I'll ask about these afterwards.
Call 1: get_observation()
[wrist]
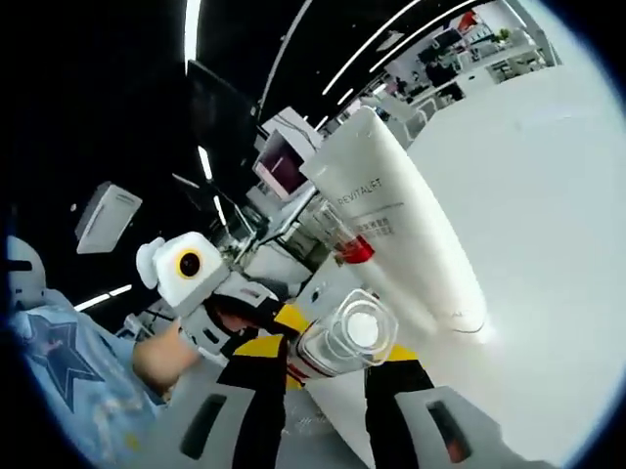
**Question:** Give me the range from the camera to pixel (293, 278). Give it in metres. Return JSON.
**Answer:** {"value_m": 1.8}

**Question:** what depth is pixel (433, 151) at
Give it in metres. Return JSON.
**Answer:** {"value_m": 0.5}

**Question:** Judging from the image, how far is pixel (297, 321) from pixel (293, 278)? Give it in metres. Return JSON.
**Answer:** {"value_m": 1.7}

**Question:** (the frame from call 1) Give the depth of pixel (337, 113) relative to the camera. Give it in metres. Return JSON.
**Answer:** {"value_m": 4.2}

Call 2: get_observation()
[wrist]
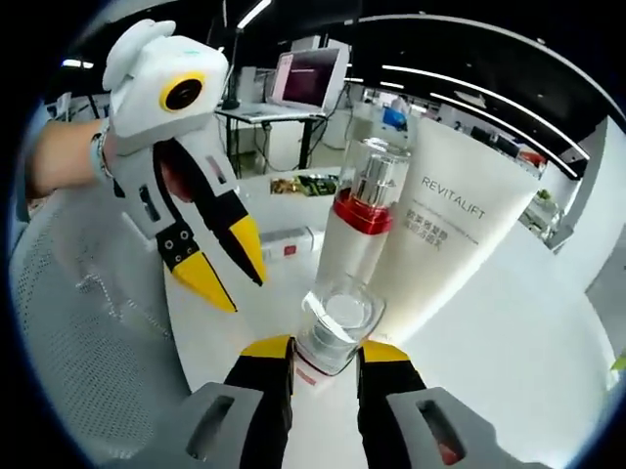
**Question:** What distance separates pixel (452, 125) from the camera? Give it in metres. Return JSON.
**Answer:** {"value_m": 3.3}

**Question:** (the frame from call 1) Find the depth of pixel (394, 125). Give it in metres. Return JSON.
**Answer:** {"value_m": 2.2}

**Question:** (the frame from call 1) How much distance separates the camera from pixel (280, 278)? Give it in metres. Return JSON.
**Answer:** {"value_m": 1.7}

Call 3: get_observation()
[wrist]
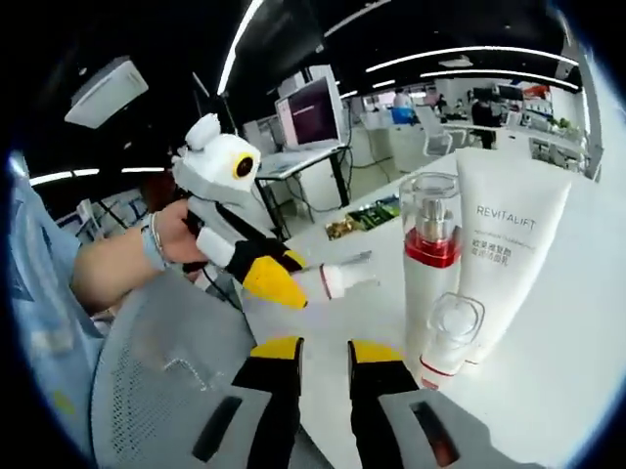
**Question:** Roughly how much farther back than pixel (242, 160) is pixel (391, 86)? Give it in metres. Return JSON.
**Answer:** {"value_m": 3.3}

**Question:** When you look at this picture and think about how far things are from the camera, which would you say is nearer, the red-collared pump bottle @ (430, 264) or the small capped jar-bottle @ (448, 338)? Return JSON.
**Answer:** {"value": "small capped jar-bottle"}

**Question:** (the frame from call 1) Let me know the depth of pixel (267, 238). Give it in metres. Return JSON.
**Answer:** {"value_m": 0.7}

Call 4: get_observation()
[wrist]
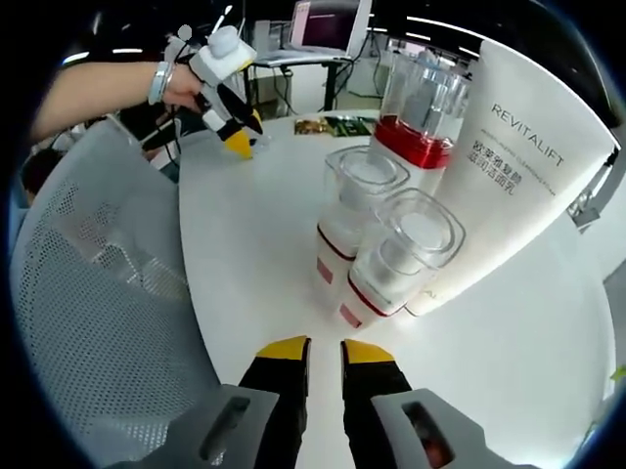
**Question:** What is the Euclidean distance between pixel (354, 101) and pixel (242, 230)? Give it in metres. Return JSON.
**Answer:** {"value_m": 3.2}

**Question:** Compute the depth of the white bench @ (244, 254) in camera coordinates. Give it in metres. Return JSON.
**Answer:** {"value_m": 0.2}

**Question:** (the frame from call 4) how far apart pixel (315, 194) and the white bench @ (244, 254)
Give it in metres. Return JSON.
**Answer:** {"value_m": 0.1}

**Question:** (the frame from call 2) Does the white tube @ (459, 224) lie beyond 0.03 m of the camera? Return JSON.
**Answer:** {"value": true}

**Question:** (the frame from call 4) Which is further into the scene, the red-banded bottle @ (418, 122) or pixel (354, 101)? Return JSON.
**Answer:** {"value": "pixel (354, 101)"}

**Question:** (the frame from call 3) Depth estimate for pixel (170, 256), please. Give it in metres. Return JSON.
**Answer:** {"value_m": 0.2}

